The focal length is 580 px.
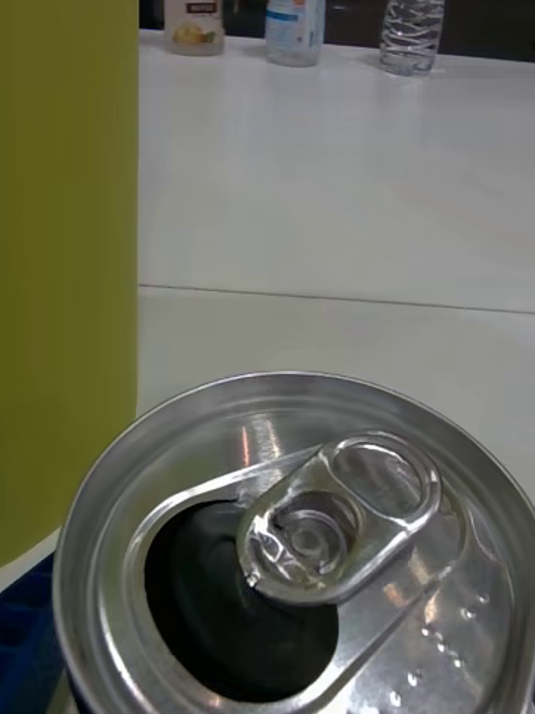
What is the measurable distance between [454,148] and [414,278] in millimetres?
220

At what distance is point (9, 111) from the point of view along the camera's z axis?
4.48 inches

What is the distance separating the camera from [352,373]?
24.4cm

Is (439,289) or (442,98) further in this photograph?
(442,98)

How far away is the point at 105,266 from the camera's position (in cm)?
15.9

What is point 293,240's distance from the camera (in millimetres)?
333

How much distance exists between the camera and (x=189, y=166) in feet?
1.340

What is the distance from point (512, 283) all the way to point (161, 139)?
0.282m

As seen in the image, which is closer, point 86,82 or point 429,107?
point 86,82

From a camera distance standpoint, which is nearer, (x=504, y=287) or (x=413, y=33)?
(x=504, y=287)

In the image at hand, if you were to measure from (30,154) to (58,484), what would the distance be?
0.095 metres

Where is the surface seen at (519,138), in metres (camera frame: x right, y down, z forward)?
(0.218, -0.190, 0.500)

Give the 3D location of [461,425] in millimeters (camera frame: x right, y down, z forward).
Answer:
(76, 26, 223)

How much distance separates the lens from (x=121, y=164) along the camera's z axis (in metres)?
0.155

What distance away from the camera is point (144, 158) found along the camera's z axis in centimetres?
41.6

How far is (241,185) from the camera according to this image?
0.388 m

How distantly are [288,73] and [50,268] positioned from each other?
0.570m

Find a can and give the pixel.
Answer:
(306, 578)
